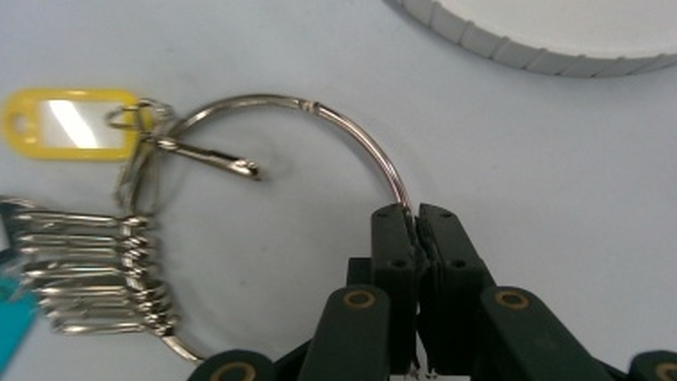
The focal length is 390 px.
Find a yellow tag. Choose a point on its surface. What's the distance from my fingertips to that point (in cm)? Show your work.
Where the fingertips would meet: pixel (408, 237), depth ≈ 11.2 cm
Yellow tag: pixel (56, 129), depth ≈ 12.0 cm
Forward = object depth - fingertip depth = 12.0 - 11.2 = 0.8 cm
Right of the fingertips ≈ -10.9 cm
Down from the fingertips ≈ -3.3 cm
Straight-line distance = √(forward² + right² + down²) = √(0.8² + (-10.9)² + (-3.3)²) = 11.4 cm
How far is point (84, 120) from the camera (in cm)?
11.9
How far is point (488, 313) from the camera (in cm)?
6.8
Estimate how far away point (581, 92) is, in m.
0.115
